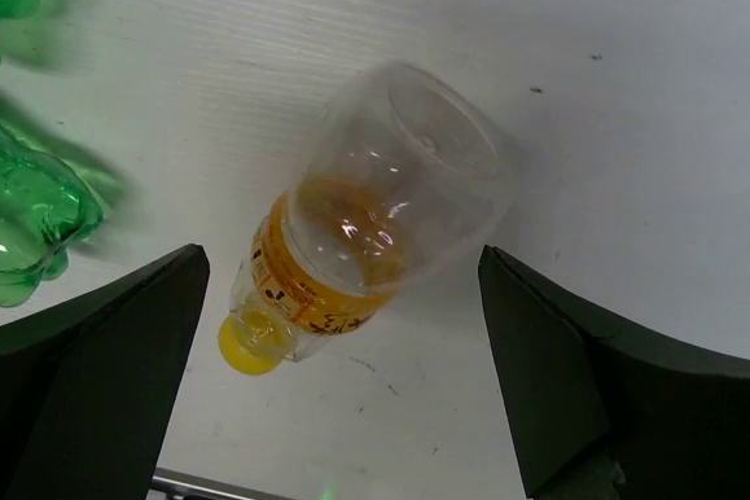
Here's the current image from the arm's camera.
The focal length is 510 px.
How far is it, along the gripper's heading, from the fingertips to the bottle @ [399, 187]? No need to be exact. Say it as you would aloud. five centimetres
Side offset from my fingertips to the bottle @ [399, 187]? No need to be exact. Say it as you would aloud. right by two centimetres
